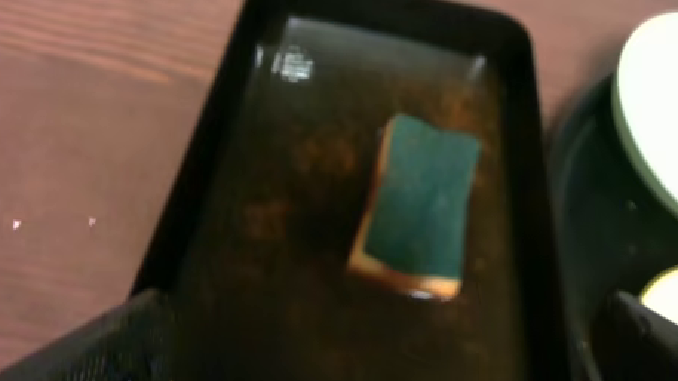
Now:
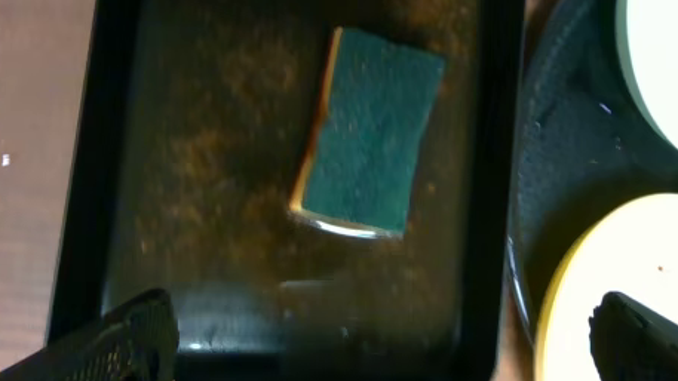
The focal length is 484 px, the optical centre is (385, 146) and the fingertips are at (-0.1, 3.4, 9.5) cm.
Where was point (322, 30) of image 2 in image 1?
[375, 132]
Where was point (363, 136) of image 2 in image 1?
[416, 197]
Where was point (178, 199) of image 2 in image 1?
[244, 258]
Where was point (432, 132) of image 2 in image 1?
[474, 214]
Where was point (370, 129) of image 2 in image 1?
[421, 193]
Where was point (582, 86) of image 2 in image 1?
[602, 190]
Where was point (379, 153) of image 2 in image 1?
[430, 212]
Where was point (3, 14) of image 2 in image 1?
[129, 113]
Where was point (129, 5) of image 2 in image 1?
[227, 103]
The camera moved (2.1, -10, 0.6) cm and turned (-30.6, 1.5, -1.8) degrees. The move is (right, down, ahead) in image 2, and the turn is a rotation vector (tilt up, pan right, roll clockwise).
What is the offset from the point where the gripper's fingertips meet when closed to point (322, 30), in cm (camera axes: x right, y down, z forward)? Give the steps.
Match in image 1: (375, 132)
Lens distortion: small
Corrected for the turn = (375, 132) rotated by (30.6, -1.5, 1.8) degrees = (364, -160)
Shift in y = -160 - 30 = -190 px
Pixels from centre = -160 - 146 = -306 px
Depth = (focal length * move down - pixels from centre * move ahead) / shift = (484 * (-10) - (-306) * 0.6) / (-190) = (-4840 - (-183.6)) / (-190) = -4656.4 / (-190) = 24.5 cm
Right of the camera = (x - centre x) * depth / focal length = (322 - 385) * 24.5 / 484 = -3.2 cm
Down from the camera = (y - centre y) * depth / focal length = (30 - 146) * 24.5 / 484 = -5.9 cm
Offset = (right, down, depth) - fingertips = (-3.2, -5.9, 24.5) - (-0.1, 3.4, 9.5) = (-3.1, -9.3, 15.0) cm
Between the fingers? no
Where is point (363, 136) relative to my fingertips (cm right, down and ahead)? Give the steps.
Match in image 1: (416, 197)
Lens distortion: small
Corrected for the turn = (416, 197) rotated by (30.6, -1.5, 1.8) degrees = (408, -74)
Shift in y = -74 - 136 = -210 px
Pixels from centre = -74 - 146 = -220 px
Depth = (focal length * move down - pixels from centre * move ahead) / shift = (484 * (-10) - (-220) * 0.6) / (-210) = (-4840 - (-132)) / (-210) = -4708 / (-210) = 22.4 cm
Right of the camera = (x - centre x) * depth / focal length = (363 - 385) * 22.4 / 484 = -1.0 cm
Down from the camera = (y - centre y) * depth / focal length = (136 - 146) * 22.4 / 484 = -0.5 cm
Offset = (right, down, depth) - fingertips = (-1.0, -0.5, 22.4) - (-0.1, 3.4, 9.5) = (-0.9, -3.9, 12.9) cm
Between the fingers? no
